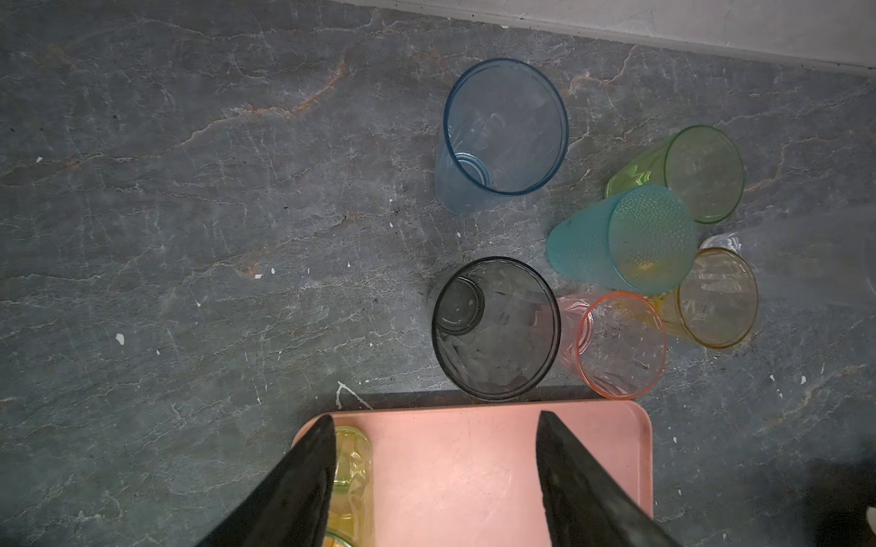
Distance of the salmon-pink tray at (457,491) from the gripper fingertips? about 28.5 centimeters
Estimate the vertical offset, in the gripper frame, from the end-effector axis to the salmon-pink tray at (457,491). down 25.7 centimeters
